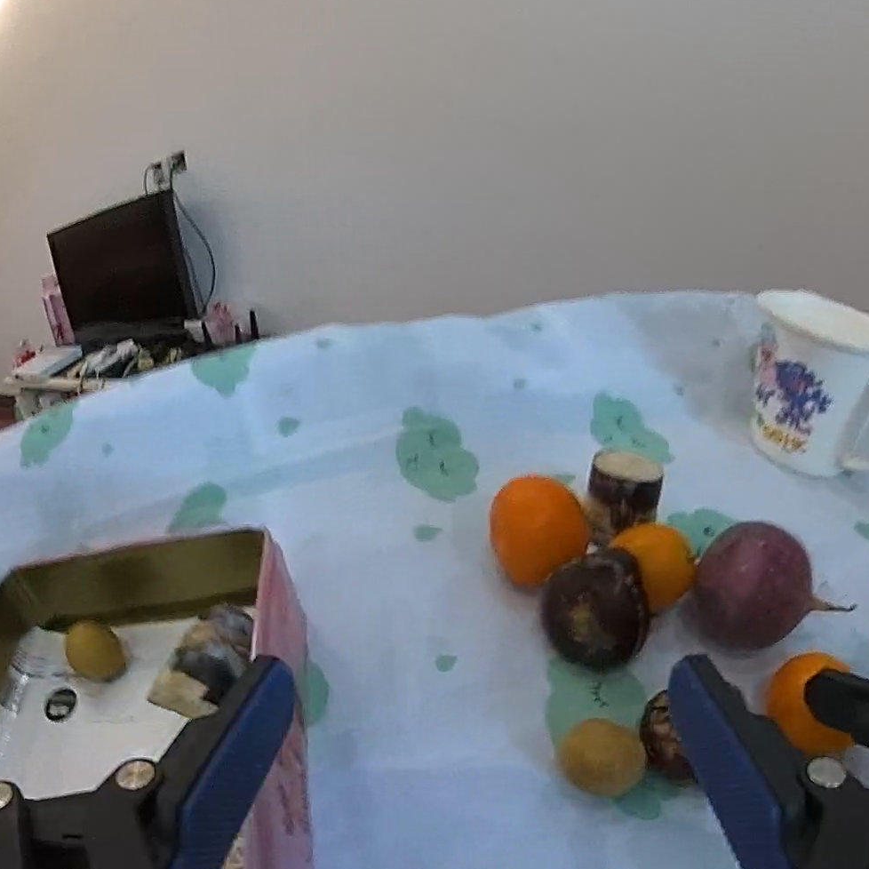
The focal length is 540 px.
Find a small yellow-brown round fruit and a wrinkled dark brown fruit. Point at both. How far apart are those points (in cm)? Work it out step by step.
Small yellow-brown round fruit: pixel (600, 756), depth: about 15.1 cm
Wrinkled dark brown fruit: pixel (594, 612), depth: about 18.8 cm
Difference across the image: about 3.9 cm
Depth difference = 18.8 - 15.1 = 3.7 cm
Straight-line distance = sqrt(difference across the image^2 + depth difference^2) = sqrt(3.9^2 + 3.7^2) = 5.4 cm
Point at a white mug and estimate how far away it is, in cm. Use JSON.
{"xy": [822, 355], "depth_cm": 24.7}
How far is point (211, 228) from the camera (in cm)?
135.5
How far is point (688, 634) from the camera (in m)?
0.211
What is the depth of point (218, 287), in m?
1.474
